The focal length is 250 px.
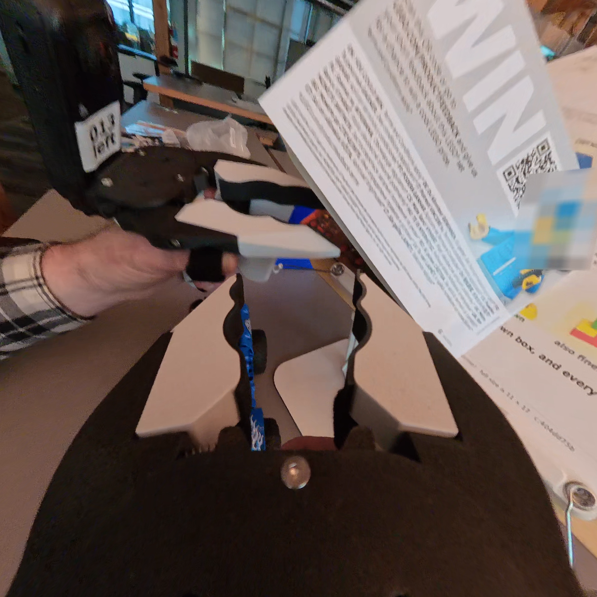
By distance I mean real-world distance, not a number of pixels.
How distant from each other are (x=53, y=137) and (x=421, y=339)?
8.13 inches

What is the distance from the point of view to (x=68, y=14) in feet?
0.33

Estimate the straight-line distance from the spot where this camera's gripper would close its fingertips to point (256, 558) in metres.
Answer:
0.13

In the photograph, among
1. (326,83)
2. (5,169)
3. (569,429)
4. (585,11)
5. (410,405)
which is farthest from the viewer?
(585,11)

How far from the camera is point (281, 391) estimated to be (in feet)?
1.03

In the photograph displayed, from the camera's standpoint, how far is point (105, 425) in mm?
61

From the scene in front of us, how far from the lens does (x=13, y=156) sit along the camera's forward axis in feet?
7.03

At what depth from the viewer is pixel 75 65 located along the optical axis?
11.2 centimetres

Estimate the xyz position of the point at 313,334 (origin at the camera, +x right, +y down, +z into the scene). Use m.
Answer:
(0.025, 0.058, 0.406)

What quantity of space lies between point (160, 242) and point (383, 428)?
15.1 centimetres

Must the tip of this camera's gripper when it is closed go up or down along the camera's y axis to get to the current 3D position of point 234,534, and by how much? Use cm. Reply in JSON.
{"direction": "down", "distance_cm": 5.4}

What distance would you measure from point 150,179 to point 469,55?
0.605 feet

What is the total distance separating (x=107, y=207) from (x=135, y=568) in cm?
17.7

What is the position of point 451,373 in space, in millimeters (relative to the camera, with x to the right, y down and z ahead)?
(46, 22, 75)

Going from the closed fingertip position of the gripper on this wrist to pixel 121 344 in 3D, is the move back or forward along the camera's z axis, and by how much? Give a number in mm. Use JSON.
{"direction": "forward", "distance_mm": 158}

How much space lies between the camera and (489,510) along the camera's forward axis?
0.05 meters

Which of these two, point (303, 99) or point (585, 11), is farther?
point (585, 11)

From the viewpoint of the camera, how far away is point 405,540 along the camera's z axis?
4.1 cm

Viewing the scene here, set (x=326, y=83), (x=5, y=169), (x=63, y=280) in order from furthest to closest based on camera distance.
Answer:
(x=5, y=169), (x=63, y=280), (x=326, y=83)

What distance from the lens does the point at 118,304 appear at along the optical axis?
0.35 metres

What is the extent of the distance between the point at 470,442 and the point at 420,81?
0.15 m

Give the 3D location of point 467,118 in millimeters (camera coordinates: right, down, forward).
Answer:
(85, -90, 126)

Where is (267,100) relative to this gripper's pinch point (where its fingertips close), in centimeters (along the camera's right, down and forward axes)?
(-1.4, -7.4, -4.1)

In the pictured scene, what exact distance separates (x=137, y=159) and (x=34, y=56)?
6.8 cm

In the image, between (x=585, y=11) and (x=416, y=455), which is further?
(x=585, y=11)

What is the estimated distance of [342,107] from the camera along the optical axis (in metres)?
0.11

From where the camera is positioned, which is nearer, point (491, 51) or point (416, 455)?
point (416, 455)
